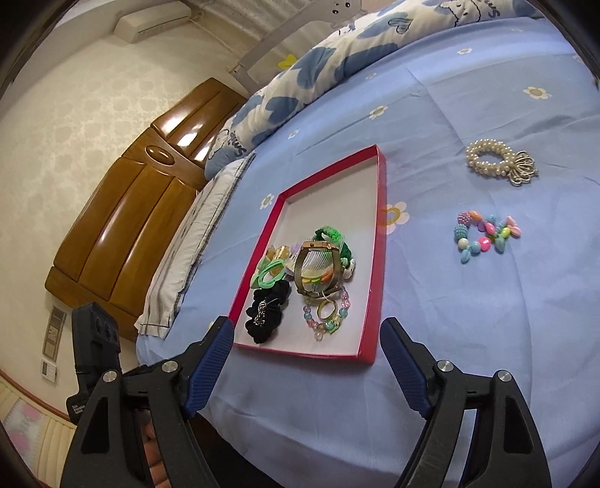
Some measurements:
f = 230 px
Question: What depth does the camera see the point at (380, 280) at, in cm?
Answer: approximately 19.8cm

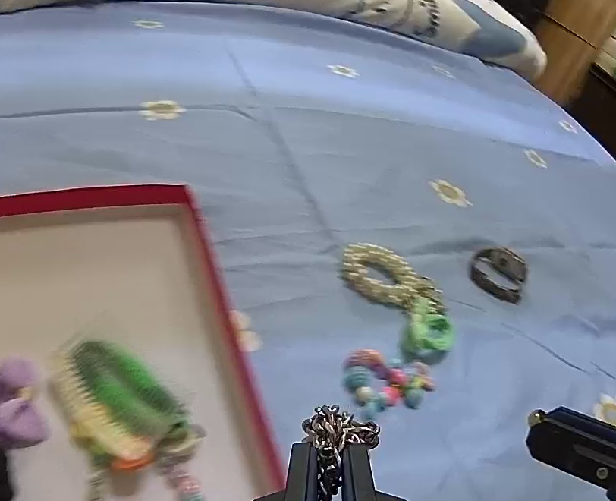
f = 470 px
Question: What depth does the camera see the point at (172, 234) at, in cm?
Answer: approximately 34.3cm

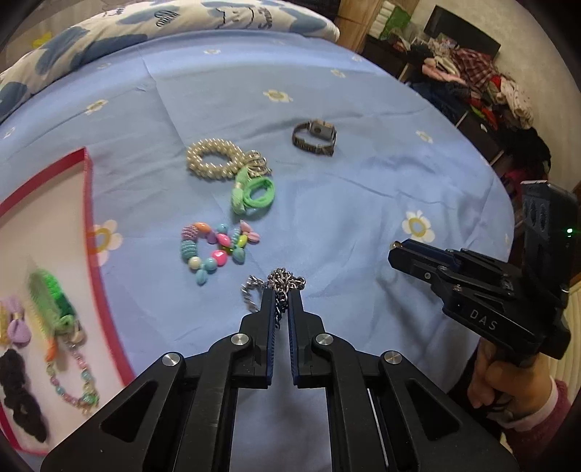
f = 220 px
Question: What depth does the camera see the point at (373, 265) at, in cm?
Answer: approximately 19.1cm

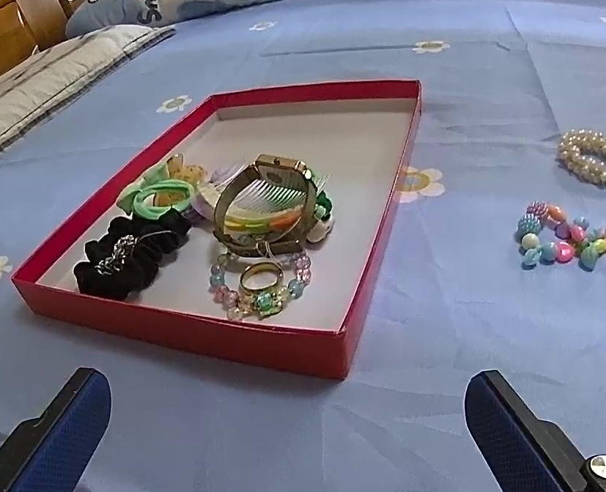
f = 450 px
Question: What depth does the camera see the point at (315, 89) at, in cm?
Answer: approximately 40.3cm

